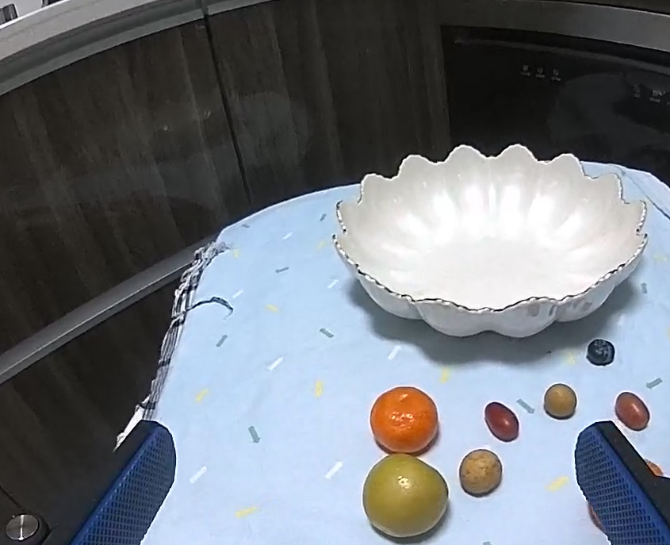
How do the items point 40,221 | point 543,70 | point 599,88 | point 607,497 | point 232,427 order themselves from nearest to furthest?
1. point 607,497
2. point 232,427
3. point 40,221
4. point 599,88
5. point 543,70

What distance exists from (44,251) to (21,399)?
224 mm

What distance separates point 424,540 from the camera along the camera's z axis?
0.25 metres

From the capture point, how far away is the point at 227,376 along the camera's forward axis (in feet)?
1.28

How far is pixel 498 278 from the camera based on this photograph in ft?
1.41

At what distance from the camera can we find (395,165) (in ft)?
2.88

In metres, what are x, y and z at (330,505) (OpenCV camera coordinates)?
(-0.005, 0.144, 0.278)

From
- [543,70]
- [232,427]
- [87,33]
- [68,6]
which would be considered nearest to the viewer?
[232,427]

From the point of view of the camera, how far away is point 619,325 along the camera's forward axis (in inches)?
13.81

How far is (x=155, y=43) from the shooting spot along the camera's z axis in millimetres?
546

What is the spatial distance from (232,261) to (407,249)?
194mm

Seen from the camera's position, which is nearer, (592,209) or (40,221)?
(592,209)

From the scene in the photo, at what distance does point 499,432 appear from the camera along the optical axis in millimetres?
292

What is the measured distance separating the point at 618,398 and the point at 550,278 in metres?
0.15

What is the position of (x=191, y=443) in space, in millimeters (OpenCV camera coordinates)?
(-108, 125, 336)

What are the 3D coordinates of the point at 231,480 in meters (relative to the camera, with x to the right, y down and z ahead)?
(-0.072, 0.140, 0.305)

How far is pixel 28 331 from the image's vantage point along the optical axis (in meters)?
0.57

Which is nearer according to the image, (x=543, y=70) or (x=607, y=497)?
(x=607, y=497)

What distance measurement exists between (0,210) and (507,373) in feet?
1.93

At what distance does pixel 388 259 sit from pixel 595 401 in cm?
23.8

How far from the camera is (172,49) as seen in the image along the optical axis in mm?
563

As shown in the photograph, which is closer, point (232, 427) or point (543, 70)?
point (232, 427)
